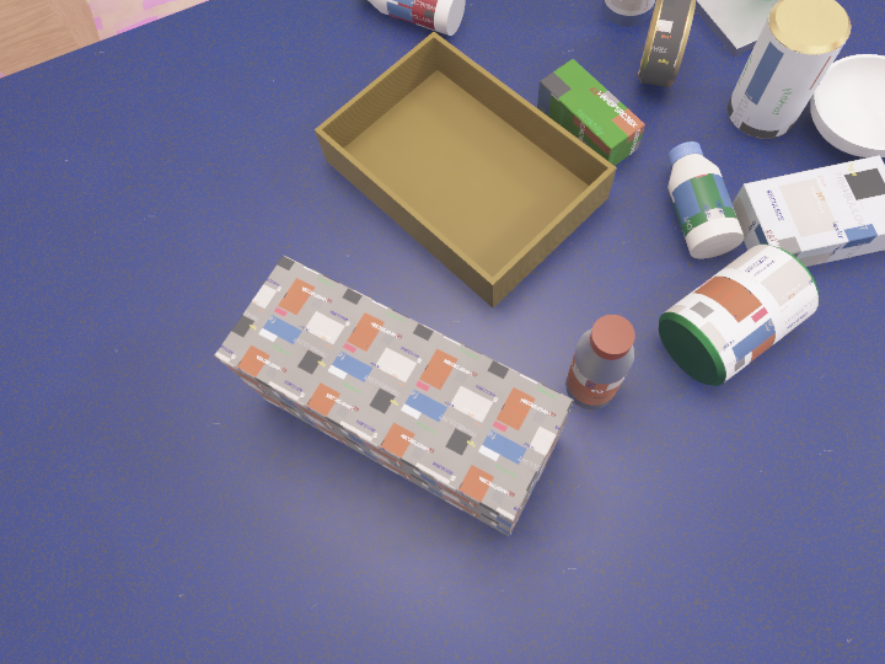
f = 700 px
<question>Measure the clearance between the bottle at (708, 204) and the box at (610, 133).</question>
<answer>About 3.2 cm</answer>
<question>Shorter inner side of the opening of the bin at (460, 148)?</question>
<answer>About 15.0 cm</answer>
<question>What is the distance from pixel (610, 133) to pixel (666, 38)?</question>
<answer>About 10.0 cm</answer>
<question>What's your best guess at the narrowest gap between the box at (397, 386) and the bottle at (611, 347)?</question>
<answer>About 3.3 cm</answer>
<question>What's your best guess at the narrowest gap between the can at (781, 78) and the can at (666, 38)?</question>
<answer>About 5.8 cm</answer>
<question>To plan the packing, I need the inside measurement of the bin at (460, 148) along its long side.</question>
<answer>About 22.6 cm</answer>
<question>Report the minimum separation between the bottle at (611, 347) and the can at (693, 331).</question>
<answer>About 4.9 cm</answer>
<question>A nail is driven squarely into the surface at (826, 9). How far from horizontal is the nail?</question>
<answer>About 90°</answer>
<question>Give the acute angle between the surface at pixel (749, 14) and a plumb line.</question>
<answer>About 90°</answer>
